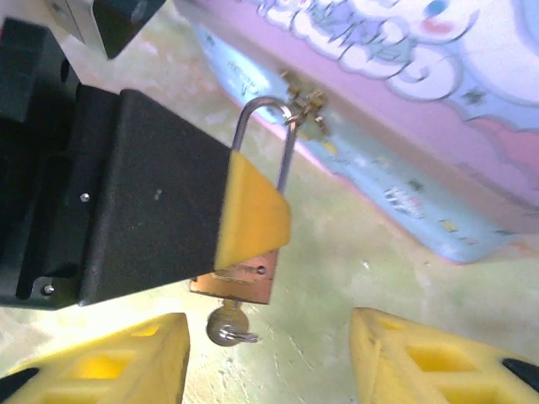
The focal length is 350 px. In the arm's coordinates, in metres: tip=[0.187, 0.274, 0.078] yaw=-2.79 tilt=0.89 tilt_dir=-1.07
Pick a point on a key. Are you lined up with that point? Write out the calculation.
Key: pixel (226, 326)
Where the gripper would land if lowered straight down: (297, 337)
Error right in the picture ≈ -0.023 m
Error up in the picture ≈ 0.003 m
Picture right, in the arm's axes = (cos(yaw), sin(yaw)) = (cos(-2.79), sin(-2.79)) = (-0.939, -0.344)
Picture up, in the arm's axes = (-sin(yaw), cos(yaw)) = (0.344, -0.939)
Move = error right * picture right + error up * picture up = -0.023 * (-0.939, -0.344) + 0.003 * (0.344, -0.939) = (0.023, 0.005) m
Goal = tip + move = (0.187, 0.274) + (0.023, 0.005) = (0.210, 0.279) m
Distance to move = sqrt(0.023^2 + 0.005^2) = 0.024 m
Lined up (within 0.02 m)? 0.024 >= 0.02, so no
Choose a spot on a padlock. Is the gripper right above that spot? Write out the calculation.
Padlock: pixel (238, 284)
Where the gripper would land if lowered straight down: (297, 337)
Error right in the picture ≈ -0.015 m
Error up in the picture ≈ 0.016 m
Picture right, in the arm's axes = (cos(yaw), sin(yaw)) = (cos(-2.79), sin(-2.79)) = (-0.939, -0.344)
Picture up, in the arm's axes = (-sin(yaw), cos(yaw)) = (0.344, -0.939)
Move = error right * picture right + error up * picture up = -0.015 * (-0.939, -0.344) + 0.016 * (0.344, -0.939) = (0.020, -0.010) m
Goal = tip + move = (0.187, 0.274) + (0.020, -0.010) = (0.207, 0.264) m
Distance to move = sqrt(0.020^2 + (-0.010)^2) = 0.022 m
Lined up (within 0.02 m)? 0.022 >= 0.02, so no
